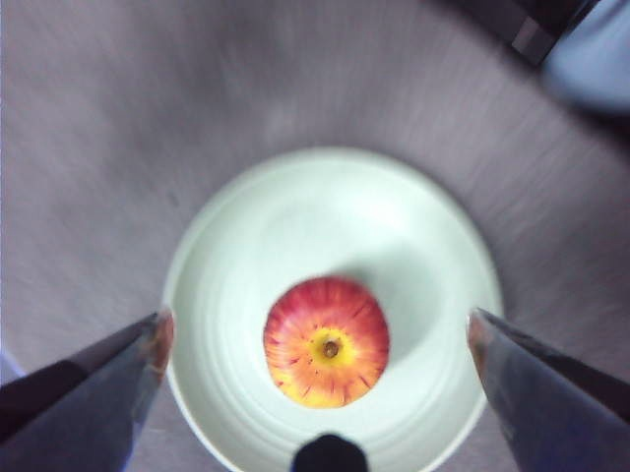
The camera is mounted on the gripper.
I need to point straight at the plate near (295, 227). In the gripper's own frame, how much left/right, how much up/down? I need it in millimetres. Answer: To line the gripper up with the plate near (295, 227) in its own frame, it should move 17 mm to the left and 27 mm down.
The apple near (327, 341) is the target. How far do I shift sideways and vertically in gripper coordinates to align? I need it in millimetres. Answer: Move the gripper 2 mm to the right and 56 mm down.
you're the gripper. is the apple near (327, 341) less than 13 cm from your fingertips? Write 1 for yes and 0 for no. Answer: 1
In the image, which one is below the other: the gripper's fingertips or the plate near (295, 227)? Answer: The gripper's fingertips appear below the plate near (295, 227) in the image.
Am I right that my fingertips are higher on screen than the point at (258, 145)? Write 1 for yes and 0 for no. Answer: 0.
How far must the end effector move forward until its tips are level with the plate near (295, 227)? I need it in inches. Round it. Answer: 6 in.
